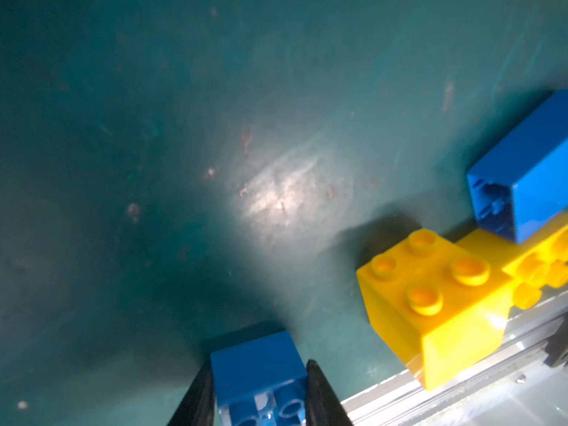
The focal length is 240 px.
Prompt: How far is the metal rail @ x=475, y=376 from where the picture was taken? In millimetres, please. Roughly is fine. Digits only.
Response: 205

Prompt: Compute the depth of the small blue lego @ x=256, y=372 in camera coordinates. In millimetres, please. Roughly is fine. Digits only.
Response: 81

Prompt: How far back from the lens is pixel x=297, y=305? In millimetres, please. Roughly is fine. Digits only.
Response: 95

Prompt: Tell me how far into the scene pixel x=72, y=339 sits, measured from the camera. In millimetres, please. Roughly is fine. Digits only.
Response: 64

